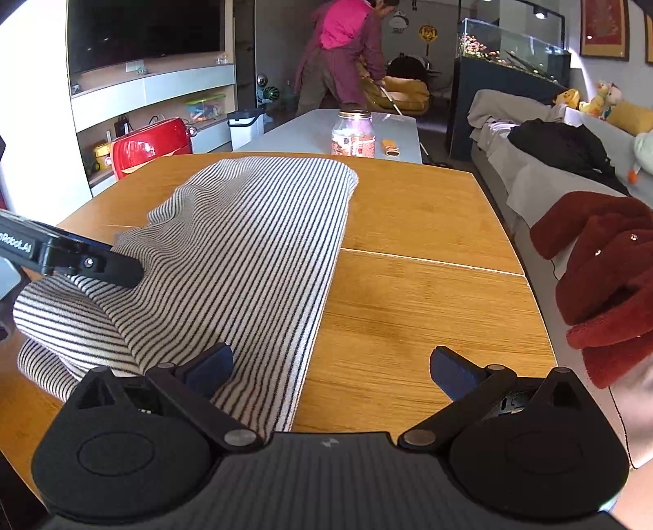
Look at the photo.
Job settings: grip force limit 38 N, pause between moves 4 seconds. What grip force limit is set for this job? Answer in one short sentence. The grip force limit is 38 N.
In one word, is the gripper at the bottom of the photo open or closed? Open
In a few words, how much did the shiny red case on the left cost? Can't tell from the photo
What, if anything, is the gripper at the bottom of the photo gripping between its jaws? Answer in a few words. Nothing between its jaws
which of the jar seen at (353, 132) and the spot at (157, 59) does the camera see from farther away spot at (157, 59)
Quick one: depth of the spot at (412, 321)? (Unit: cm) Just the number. 19.6
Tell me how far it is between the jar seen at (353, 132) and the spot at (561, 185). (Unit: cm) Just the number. 70.9
